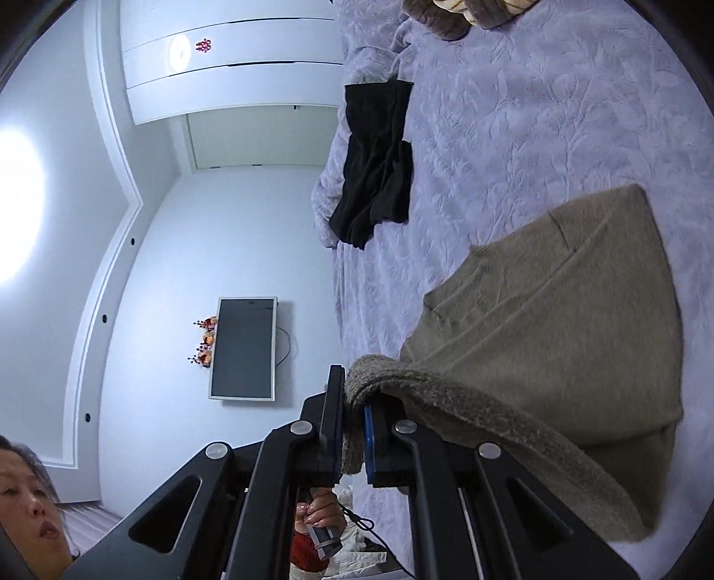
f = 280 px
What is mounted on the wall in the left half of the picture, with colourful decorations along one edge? A flat-screen TV
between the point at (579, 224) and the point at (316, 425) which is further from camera the point at (579, 224)
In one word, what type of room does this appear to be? Bedroom
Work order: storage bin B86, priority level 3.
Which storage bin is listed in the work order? Bin B86
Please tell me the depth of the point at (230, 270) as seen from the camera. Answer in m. approximately 1.89 meters
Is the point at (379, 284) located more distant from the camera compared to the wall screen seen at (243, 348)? no
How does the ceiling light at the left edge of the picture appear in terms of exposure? It is overexposed, showing up as a bright white glow.
